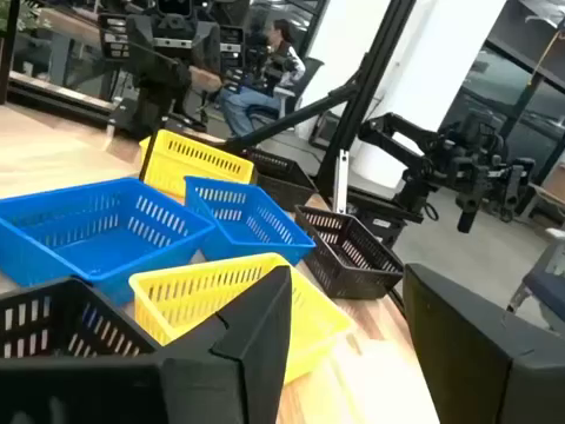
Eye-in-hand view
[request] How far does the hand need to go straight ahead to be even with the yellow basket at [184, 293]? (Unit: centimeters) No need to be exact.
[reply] approximately 18 cm
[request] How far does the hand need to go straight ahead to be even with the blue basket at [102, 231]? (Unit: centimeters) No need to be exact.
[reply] approximately 27 cm
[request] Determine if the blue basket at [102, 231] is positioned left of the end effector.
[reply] yes
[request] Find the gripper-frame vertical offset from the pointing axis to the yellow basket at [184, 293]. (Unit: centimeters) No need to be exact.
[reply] 11 cm down
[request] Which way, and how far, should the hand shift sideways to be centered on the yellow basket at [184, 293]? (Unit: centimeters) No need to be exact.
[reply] 12 cm to the left
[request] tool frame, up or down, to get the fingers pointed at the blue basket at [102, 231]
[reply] down
